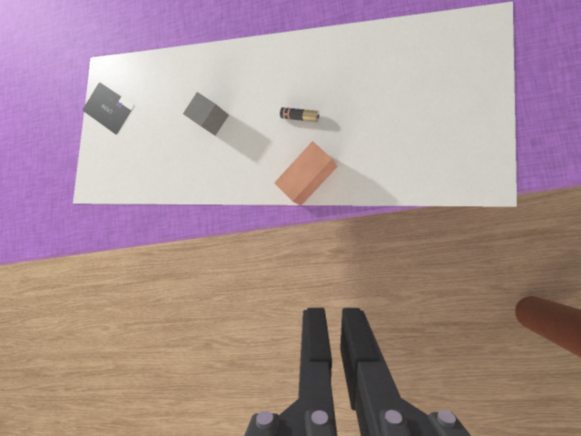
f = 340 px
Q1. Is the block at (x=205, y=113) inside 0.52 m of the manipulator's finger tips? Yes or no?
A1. Yes

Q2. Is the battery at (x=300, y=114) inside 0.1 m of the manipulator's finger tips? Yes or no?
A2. No

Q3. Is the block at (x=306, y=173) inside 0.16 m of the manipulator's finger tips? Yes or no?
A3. No

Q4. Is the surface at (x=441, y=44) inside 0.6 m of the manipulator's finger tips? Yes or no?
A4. Yes

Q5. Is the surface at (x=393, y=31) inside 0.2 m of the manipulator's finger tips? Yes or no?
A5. No

